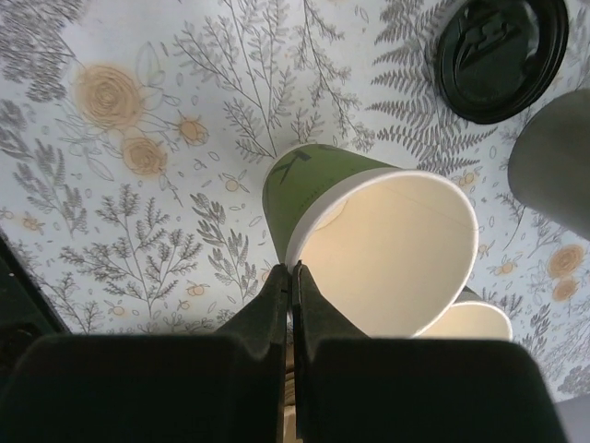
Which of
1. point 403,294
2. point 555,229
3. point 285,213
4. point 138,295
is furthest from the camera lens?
point 555,229

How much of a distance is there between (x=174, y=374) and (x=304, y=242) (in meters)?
0.100

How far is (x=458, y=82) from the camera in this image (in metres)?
0.257

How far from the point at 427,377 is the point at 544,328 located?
0.476 metres

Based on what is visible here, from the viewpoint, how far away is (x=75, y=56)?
0.715 ft

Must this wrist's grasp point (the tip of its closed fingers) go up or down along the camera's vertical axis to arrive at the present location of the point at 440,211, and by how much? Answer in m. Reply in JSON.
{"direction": "up", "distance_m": 0.025}

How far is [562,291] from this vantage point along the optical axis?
385 millimetres

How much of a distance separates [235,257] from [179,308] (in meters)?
0.070

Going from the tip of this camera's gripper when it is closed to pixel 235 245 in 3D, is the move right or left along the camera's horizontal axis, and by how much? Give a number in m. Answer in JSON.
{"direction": "left", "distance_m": 0.047}

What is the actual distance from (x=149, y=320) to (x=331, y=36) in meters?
0.268

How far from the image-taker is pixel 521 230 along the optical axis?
337 millimetres

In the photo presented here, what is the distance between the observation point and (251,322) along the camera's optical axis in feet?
0.287

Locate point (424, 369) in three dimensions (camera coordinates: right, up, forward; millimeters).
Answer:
(12, -13, 32)

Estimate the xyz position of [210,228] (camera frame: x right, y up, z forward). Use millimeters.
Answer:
(-66, -2, 285)

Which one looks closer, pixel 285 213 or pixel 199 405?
pixel 199 405

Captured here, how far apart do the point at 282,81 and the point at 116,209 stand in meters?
0.151

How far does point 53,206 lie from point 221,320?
6.40 inches

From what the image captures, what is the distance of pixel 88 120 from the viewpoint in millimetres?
235

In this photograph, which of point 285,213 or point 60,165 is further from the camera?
point 60,165

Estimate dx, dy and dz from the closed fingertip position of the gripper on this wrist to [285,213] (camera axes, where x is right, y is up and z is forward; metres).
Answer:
(-0.003, 0.024, 0.009)

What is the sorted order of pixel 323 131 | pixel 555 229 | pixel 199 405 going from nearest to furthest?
pixel 199 405 < pixel 323 131 < pixel 555 229

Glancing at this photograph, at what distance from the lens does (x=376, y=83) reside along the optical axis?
25.5 cm

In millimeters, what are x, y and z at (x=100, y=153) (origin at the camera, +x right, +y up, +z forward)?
(-133, 49, 246)

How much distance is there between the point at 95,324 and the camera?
308 millimetres

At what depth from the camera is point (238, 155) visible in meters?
0.262

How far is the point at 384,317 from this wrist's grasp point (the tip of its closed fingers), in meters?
0.061

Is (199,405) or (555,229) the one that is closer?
(199,405)
